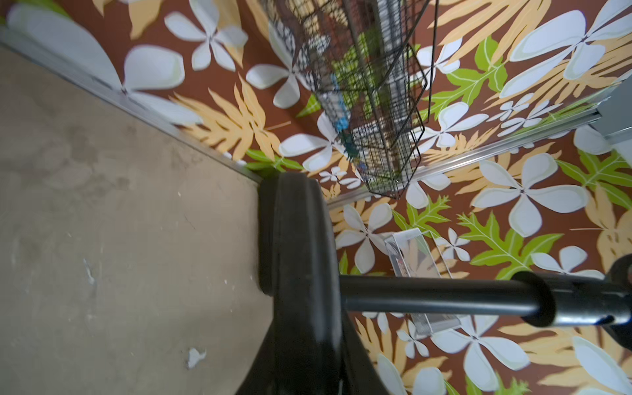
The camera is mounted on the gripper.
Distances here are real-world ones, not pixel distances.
need distance the spot at pixel (372, 14) to the spot at pixel (212, 346)
No need to be exact.
The spot at pixel (372, 14) and the spot at pixel (212, 346) sit about 0.51 m from each other.
What's the as-the-crow-flies distance from the spot at pixel (148, 219) to the spot at pixel (199, 136)? No need to be exact.
As the crow flies, the spot at pixel (148, 219) to the spot at pixel (199, 136) is 0.21 m.
Would you say the spot at pixel (148, 219) lies more than 0.6 m from where the camera is? Reply YES or NO.
NO.
Give an estimate of the distance between the spot at pixel (74, 59) and the spot at pixel (353, 329). No need to be exact.
As the crow flies, the spot at pixel (74, 59) to the spot at pixel (353, 329) is 0.45 m.
Is the spot at pixel (212, 346) more remote from the camera than the spot at pixel (199, 136)? Reply YES or NO.
NO.
Tell me which of the spot at pixel (353, 329) and the spot at pixel (557, 156) is more distant from the lens.
Of the spot at pixel (353, 329) and the spot at pixel (557, 156), the one farther from the camera is the spot at pixel (557, 156).
